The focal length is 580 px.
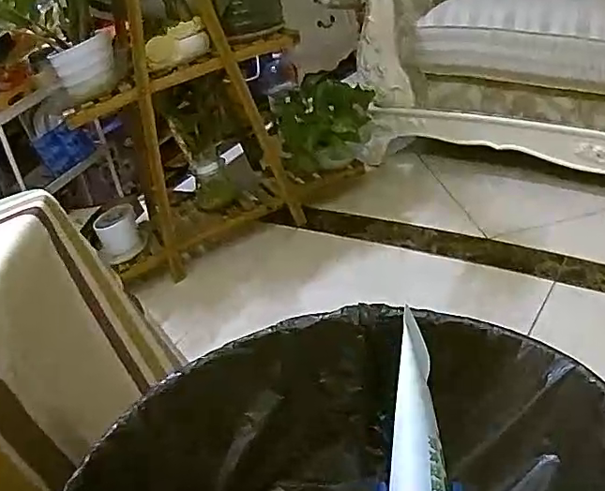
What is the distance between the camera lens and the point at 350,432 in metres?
0.318

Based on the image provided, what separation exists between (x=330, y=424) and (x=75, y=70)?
3.699 feet

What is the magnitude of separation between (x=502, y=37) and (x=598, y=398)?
1.244 m

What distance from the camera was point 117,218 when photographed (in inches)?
58.00

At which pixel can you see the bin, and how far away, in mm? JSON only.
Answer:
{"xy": [251, 460], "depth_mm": 315}

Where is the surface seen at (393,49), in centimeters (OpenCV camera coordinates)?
(22.4, -53.8, 149.7)

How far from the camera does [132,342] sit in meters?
0.439

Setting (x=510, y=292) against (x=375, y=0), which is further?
(x=375, y=0)

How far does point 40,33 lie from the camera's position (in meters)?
1.231

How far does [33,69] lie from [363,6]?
894 millimetres

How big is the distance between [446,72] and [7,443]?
1398mm

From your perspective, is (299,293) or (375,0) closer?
(299,293)

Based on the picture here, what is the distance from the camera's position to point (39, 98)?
1370mm

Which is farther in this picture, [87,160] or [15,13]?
[87,160]

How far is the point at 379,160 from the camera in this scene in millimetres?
1678

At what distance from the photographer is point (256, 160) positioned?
60.90 inches

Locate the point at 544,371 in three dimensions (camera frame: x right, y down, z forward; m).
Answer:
(0.109, 0.056, 0.242)

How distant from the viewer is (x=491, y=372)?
26.5 centimetres
